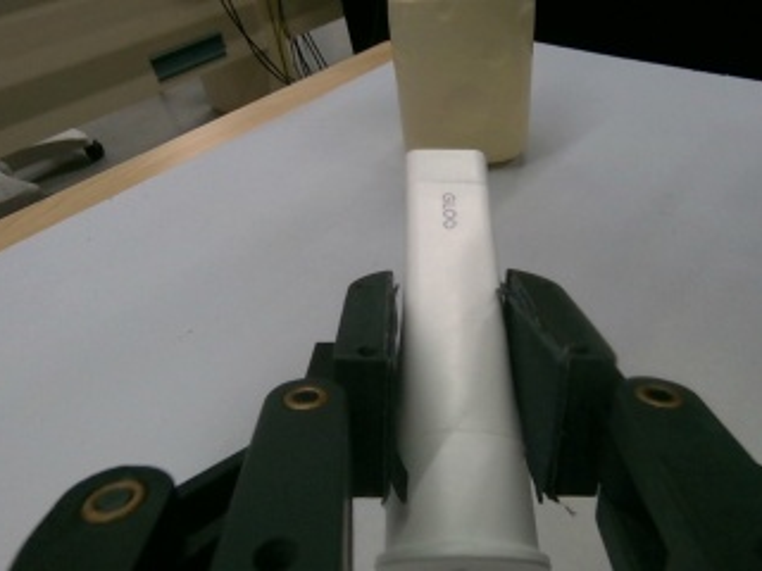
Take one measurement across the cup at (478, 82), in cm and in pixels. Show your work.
Real span ≈ 8.0 cm
Edges: (396, 82), (529, 82)
Span in the image = 529 - 396 = 133 px
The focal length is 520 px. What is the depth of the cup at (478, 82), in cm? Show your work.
Distance from the camera = focal length * real span / span in the image = 520 * 8.0 / 133 = 31.3 cm
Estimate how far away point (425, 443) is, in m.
0.075
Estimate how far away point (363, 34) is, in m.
1.374
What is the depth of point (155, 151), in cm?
47.5
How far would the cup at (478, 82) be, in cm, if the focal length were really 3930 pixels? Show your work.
Distance from the camera = focal length * real span / span in the image = 3930 * 8.0 / 133 = 236.4 cm
